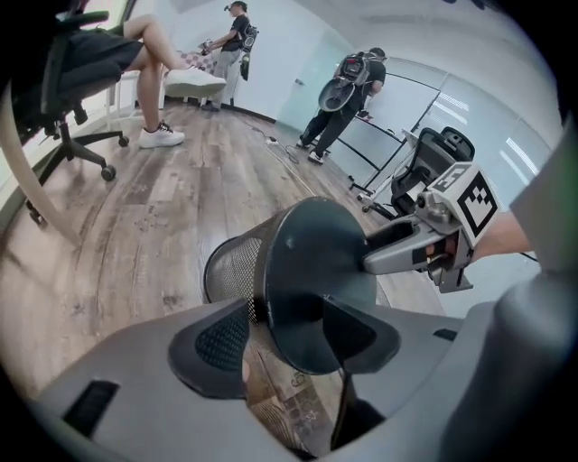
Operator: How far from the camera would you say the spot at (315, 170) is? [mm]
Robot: around 1402mm
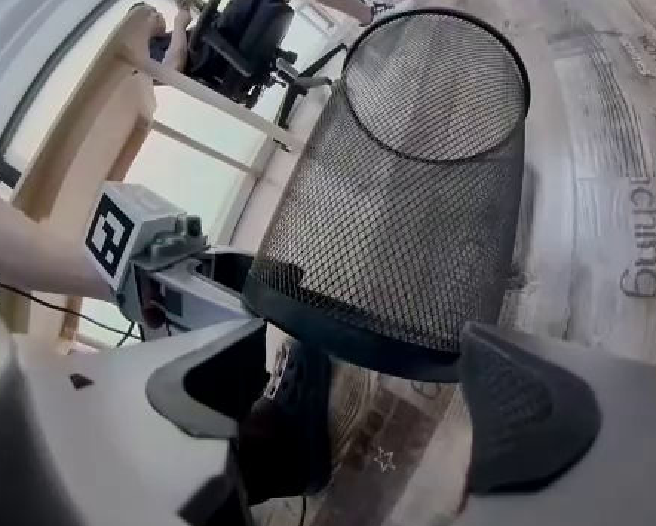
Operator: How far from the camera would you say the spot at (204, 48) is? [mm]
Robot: around 646mm
